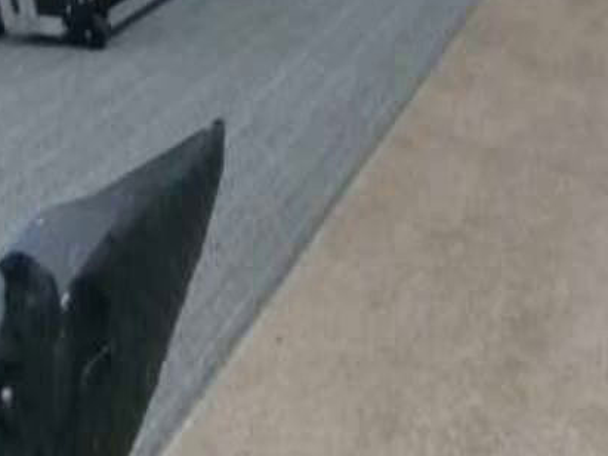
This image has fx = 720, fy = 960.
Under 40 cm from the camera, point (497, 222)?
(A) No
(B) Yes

(A) No

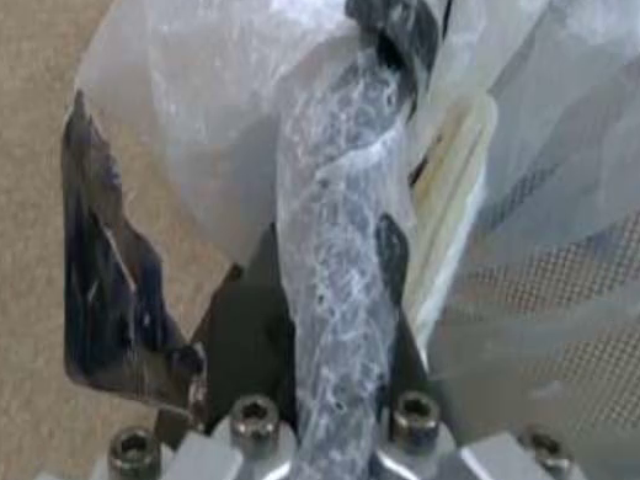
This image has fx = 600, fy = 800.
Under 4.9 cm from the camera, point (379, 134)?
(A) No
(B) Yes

(A) No

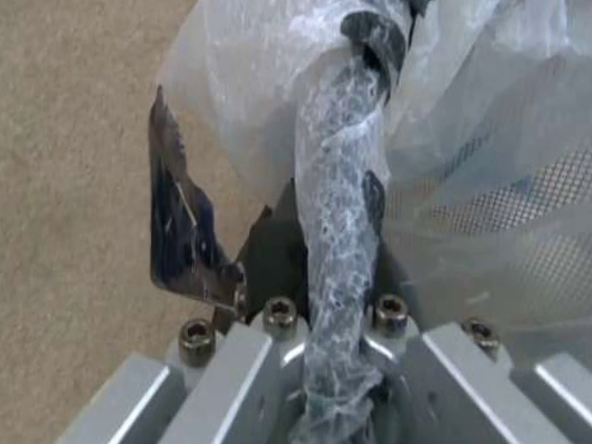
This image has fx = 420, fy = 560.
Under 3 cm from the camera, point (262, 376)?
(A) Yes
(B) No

(B) No

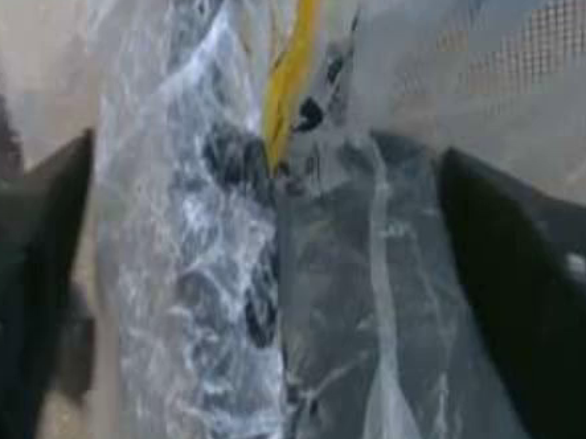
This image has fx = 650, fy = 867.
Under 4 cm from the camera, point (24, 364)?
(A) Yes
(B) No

(B) No

